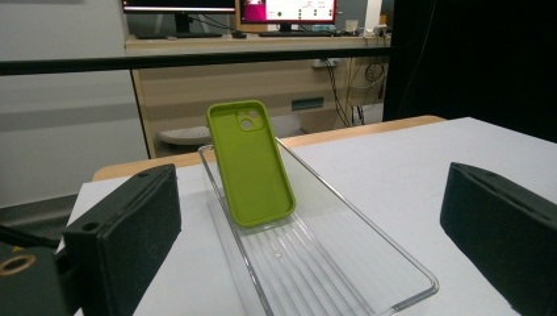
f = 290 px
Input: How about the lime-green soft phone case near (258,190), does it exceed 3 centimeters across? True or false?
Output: True.
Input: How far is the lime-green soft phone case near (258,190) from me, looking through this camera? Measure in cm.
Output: 33.2 centimeters.
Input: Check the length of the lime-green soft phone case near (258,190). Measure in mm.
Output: 152 millimeters.
